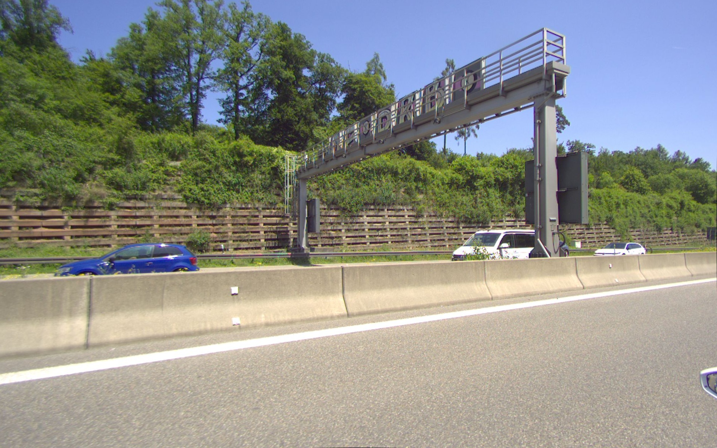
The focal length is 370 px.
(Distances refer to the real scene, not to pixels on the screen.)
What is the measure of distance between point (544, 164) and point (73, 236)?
26.1 meters

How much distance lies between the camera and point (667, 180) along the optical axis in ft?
260

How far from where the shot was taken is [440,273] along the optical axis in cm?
742

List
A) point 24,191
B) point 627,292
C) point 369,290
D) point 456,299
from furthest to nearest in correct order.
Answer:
point 24,191, point 627,292, point 456,299, point 369,290

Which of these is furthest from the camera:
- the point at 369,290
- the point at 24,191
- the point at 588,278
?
the point at 24,191

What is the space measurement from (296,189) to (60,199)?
1559cm

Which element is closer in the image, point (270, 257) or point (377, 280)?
point (377, 280)

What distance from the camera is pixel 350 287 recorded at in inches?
249

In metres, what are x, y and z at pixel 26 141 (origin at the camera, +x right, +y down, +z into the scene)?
(-20.57, -5.06, 22.62)

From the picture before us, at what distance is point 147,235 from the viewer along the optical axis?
2469 centimetres

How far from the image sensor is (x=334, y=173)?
3296 centimetres

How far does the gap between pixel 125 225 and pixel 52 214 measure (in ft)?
12.8

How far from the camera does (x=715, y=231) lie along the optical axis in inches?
2710

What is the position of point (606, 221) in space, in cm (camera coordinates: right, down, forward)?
(3686, -77, 5535)

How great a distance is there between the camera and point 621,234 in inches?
2250

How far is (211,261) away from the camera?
12494 mm

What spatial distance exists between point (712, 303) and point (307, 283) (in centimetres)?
838

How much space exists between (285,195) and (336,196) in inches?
252

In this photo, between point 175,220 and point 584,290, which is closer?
point 584,290

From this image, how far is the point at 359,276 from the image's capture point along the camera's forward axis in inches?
254

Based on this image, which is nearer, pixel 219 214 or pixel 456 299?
pixel 456 299

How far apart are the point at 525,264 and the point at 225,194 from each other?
23.9 m

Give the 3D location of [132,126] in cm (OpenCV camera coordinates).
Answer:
(-1568, -662, 2519)
